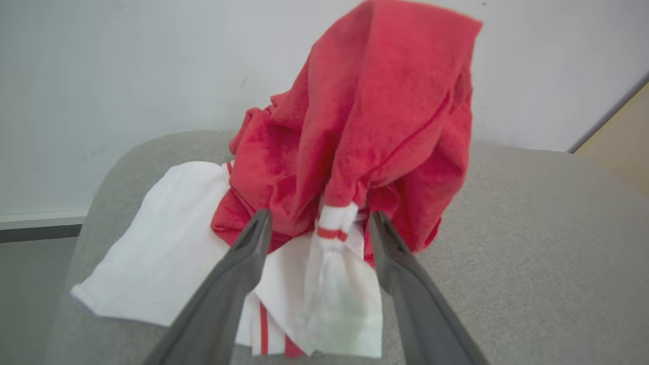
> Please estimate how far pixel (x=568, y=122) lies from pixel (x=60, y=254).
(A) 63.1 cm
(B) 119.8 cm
B
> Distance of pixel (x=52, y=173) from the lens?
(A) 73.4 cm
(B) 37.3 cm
B
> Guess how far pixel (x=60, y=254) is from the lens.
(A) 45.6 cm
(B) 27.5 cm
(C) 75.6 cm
A
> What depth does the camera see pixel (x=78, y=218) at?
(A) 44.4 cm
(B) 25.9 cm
A
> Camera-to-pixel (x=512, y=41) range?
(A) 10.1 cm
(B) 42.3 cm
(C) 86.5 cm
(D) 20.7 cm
B
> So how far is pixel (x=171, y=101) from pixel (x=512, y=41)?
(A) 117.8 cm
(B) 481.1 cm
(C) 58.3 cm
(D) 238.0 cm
C
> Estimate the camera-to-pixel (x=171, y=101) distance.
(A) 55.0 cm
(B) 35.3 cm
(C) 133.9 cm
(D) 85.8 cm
B
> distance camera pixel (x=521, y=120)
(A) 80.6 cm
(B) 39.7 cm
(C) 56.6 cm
C
